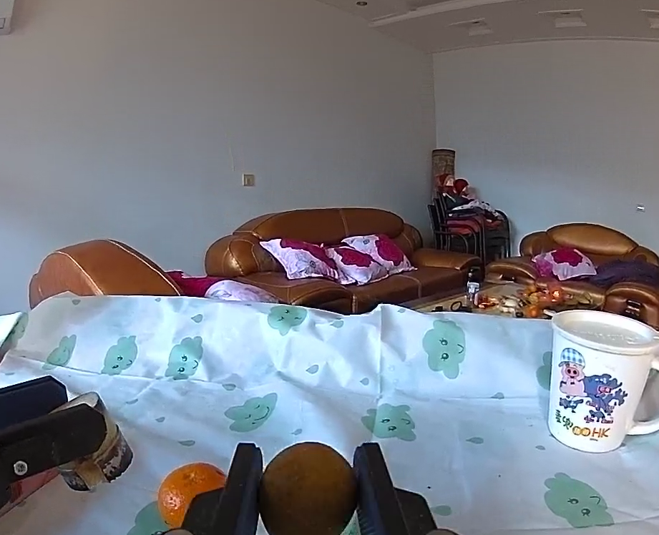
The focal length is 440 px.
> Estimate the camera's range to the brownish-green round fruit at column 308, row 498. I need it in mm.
About 94 mm
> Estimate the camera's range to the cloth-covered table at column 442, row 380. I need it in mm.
About 408 mm
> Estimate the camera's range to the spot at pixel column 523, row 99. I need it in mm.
About 4022 mm
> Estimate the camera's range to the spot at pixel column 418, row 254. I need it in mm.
About 3691 mm
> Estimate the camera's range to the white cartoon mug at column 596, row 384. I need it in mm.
About 275 mm
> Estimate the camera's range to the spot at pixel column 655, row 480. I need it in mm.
About 225 mm
